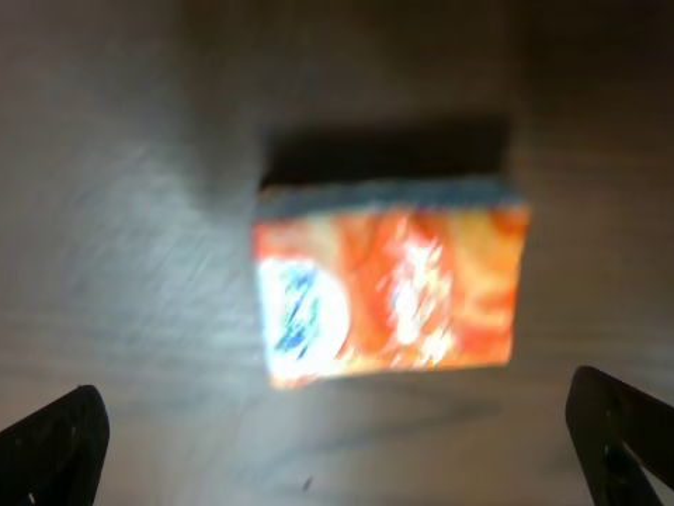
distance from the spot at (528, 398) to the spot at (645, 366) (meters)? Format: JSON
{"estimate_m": 0.049}
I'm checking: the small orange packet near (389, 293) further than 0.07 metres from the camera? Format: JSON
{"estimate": true}
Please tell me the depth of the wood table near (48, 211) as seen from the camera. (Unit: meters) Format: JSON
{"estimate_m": 0.136}
